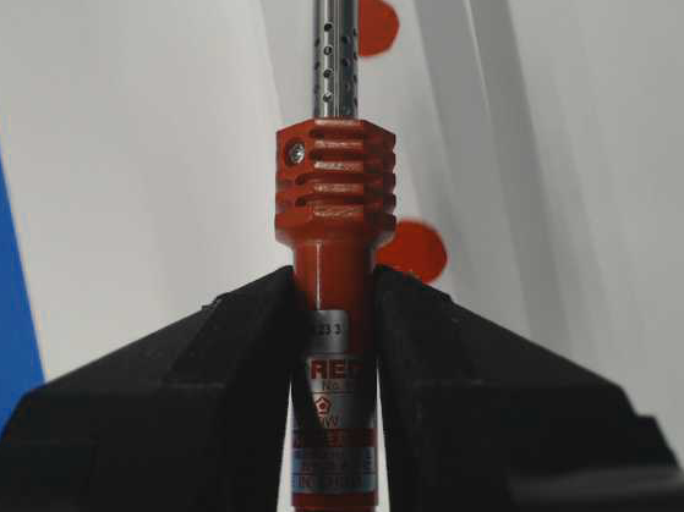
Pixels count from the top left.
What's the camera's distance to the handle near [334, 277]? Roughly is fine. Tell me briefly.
In camera coordinates, the handle near [334, 277] has a depth of 15cm.
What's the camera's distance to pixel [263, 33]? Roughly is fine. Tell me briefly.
In camera coordinates, pixel [263, 33] has a depth of 23cm.
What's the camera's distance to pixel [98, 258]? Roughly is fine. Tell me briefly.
In camera coordinates, pixel [98, 258] has a depth of 23cm.
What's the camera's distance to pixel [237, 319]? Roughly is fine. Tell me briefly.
In camera coordinates, pixel [237, 319] has a depth of 11cm.
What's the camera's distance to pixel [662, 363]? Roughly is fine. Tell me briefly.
In camera coordinates, pixel [662, 363] has a depth of 22cm.
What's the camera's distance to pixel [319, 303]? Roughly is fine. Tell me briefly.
In camera coordinates, pixel [319, 303] has a depth of 15cm.
